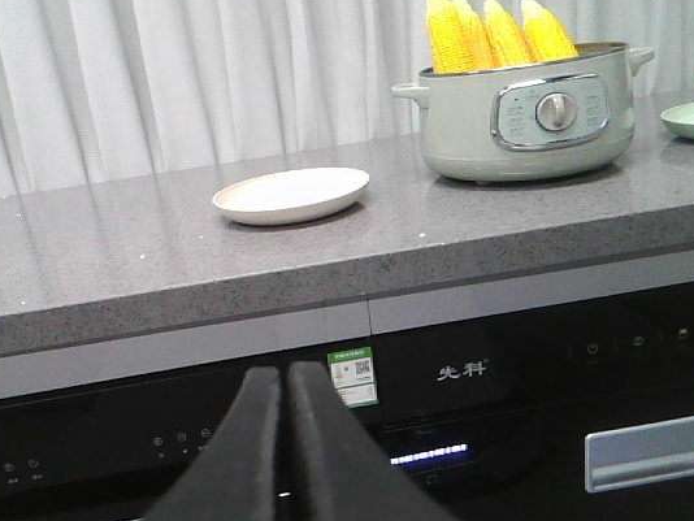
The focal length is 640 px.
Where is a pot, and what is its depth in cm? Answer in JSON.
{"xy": [549, 118], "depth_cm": 68.8}
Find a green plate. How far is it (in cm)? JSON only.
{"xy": [690, 121], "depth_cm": 88.7}
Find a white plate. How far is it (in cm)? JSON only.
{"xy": [289, 196], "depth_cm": 85.3}
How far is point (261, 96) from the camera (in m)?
1.197
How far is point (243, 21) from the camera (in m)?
1.151
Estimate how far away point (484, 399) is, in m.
0.682
